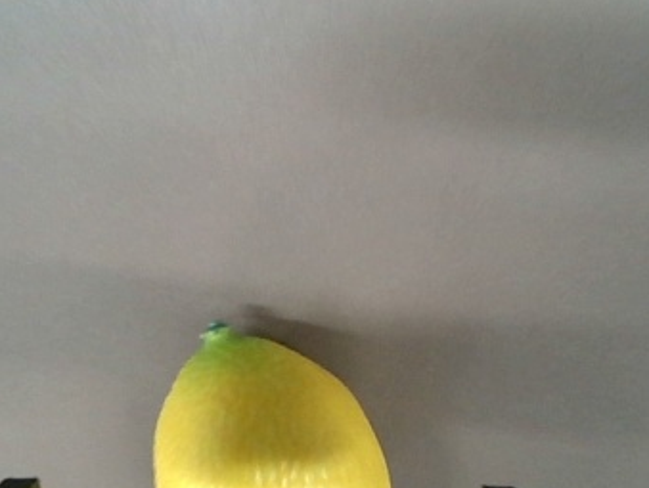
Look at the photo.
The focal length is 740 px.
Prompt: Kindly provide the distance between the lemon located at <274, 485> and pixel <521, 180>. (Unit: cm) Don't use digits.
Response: Ten centimetres.

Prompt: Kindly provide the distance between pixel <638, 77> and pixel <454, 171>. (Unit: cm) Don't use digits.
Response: Five centimetres.

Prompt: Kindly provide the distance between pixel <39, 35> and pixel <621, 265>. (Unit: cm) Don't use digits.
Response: Seventeen centimetres.

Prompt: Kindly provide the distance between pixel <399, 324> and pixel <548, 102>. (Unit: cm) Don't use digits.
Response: Seven centimetres.

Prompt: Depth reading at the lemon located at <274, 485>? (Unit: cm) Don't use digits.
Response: Eighteen centimetres.

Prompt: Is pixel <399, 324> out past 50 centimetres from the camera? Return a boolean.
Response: False

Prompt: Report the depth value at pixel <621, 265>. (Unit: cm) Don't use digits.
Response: Twenty centimetres.

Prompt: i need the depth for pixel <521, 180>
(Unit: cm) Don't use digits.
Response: Nineteen centimetres.

